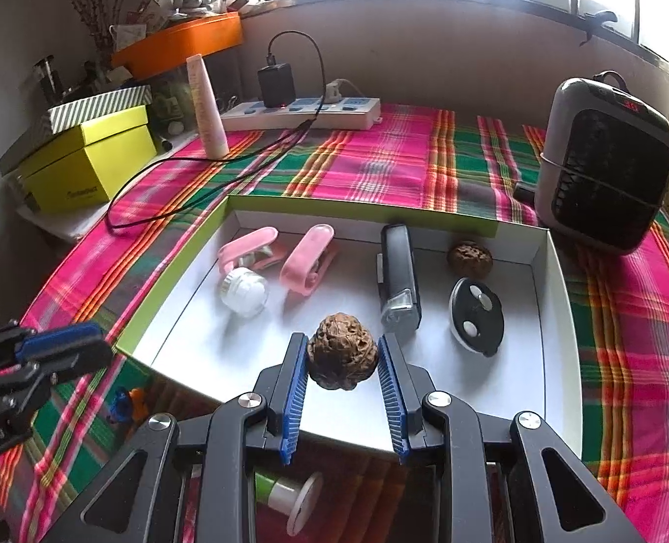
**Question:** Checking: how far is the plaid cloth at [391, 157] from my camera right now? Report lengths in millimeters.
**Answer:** About 308 mm

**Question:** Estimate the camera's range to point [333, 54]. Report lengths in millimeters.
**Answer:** About 465 mm

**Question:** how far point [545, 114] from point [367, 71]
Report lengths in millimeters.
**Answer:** About 337 mm

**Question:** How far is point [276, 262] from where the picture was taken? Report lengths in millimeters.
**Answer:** About 213 mm

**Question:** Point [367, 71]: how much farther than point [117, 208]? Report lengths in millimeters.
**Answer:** About 146 mm

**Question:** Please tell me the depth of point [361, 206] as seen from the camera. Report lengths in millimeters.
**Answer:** About 199 mm

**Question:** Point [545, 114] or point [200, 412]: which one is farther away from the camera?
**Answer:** Point [545, 114]

